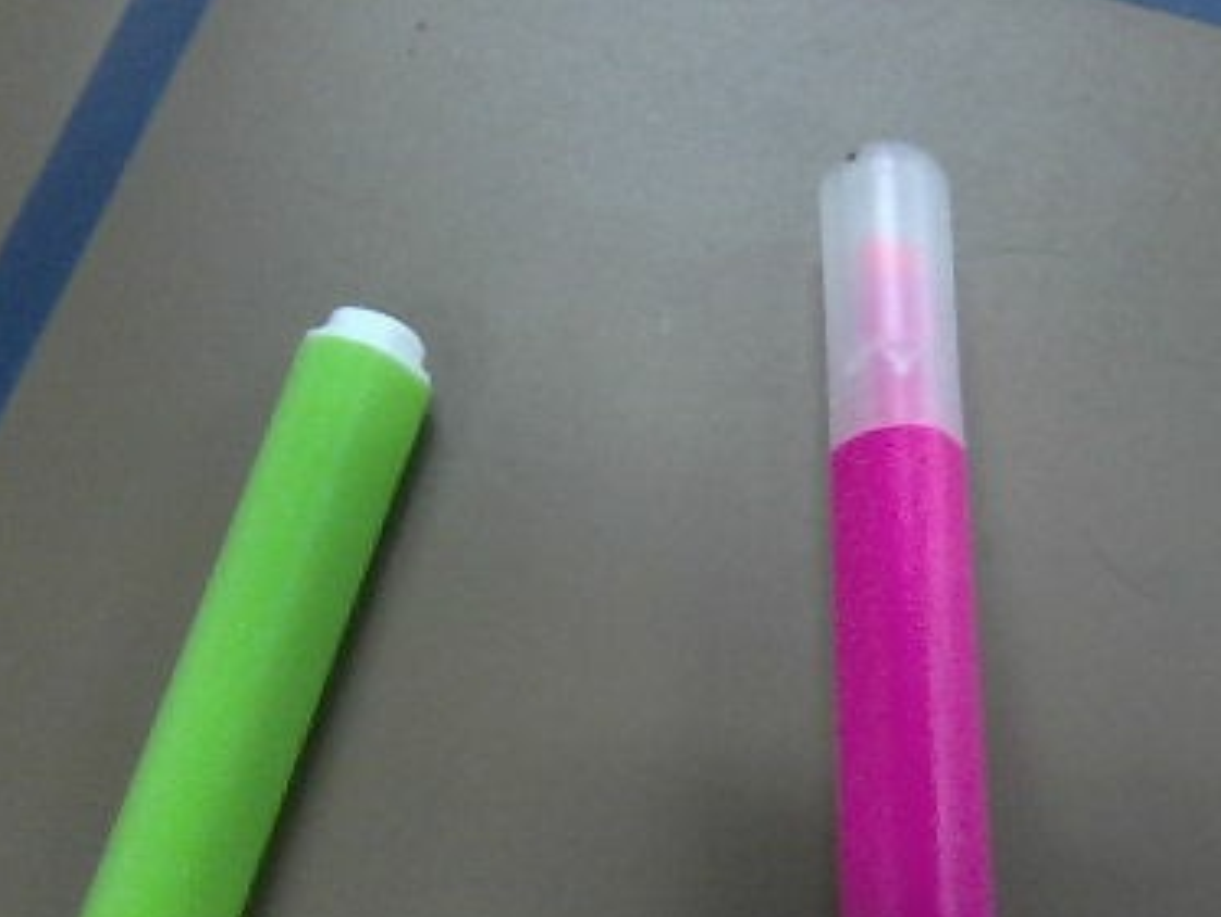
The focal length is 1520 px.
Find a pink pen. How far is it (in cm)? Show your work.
Position in the image: (915, 830)
Opposite edges: (839, 754), (982, 746)
Span in the image = sqrt((982 - 839)**2 + (754 - 746)**2) = 143 px
Physical span ~ 1.5 cm
Distance from the camera = focal length * physical span / span in the image = 1520 * 1.5 / 143 = 15.9 cm
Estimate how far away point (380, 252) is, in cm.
19.2
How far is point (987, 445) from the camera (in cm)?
18.4
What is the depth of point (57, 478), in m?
0.183
